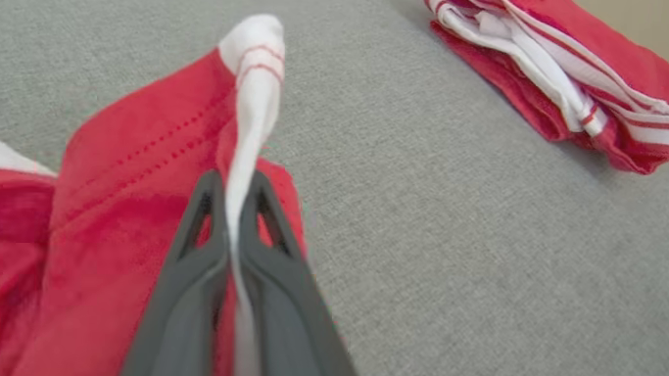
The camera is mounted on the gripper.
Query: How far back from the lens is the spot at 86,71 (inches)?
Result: 8.3 in
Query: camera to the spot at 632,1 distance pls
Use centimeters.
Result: 120.7 cm
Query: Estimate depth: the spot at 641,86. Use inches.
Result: 13.9 in
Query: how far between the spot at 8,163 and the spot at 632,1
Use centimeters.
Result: 139.6 cm
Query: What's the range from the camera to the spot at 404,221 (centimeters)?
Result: 23.0 cm
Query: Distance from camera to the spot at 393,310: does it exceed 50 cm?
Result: no
